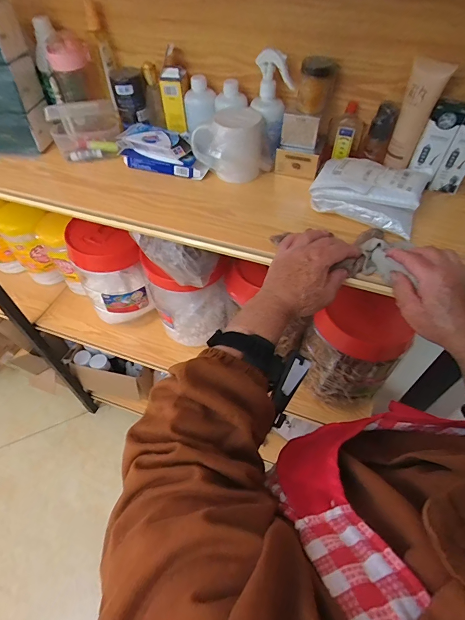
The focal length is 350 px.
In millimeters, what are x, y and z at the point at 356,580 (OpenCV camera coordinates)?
(58, 128, 164)

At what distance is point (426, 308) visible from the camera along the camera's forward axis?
394 mm

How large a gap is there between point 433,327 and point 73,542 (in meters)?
1.38

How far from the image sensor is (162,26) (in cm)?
59.5

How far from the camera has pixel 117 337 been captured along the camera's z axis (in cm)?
100.7

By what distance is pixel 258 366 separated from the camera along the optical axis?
35.6 cm

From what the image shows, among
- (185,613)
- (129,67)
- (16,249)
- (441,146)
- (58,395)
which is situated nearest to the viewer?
(185,613)

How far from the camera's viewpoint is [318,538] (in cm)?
19.8

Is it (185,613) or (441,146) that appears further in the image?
(441,146)

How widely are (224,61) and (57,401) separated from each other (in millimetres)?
1365

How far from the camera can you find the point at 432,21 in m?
0.43

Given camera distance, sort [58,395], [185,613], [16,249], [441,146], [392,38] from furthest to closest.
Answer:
[58,395] > [16,249] > [441,146] > [392,38] > [185,613]

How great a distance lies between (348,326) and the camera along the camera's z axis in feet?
2.25

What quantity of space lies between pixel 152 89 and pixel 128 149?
0.11 metres

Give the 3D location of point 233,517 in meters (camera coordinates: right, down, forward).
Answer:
(0.000, 0.122, 0.204)

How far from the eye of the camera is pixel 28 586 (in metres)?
1.12

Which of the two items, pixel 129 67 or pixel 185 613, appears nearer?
pixel 185 613

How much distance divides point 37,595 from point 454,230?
1.53 meters

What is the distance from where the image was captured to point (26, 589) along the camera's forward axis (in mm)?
1120

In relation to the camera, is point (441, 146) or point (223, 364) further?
point (441, 146)

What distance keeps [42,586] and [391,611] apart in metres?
1.42

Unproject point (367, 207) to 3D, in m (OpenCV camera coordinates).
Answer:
(0.204, -0.155, 0.524)

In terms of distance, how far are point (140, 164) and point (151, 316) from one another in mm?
555
